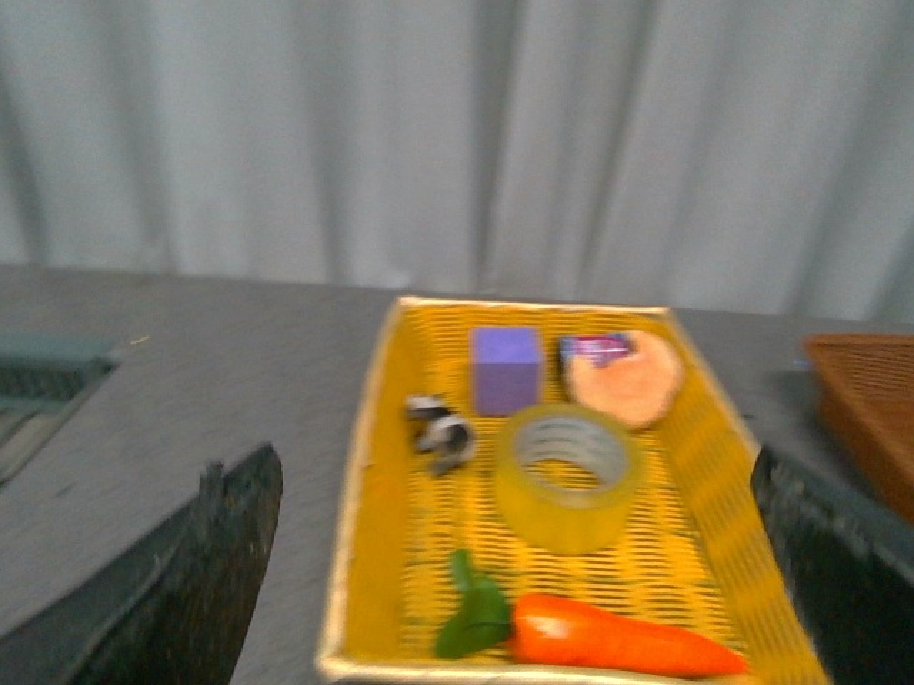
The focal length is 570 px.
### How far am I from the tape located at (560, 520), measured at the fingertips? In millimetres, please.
305 millimetres

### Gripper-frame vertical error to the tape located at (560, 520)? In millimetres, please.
225 millimetres down

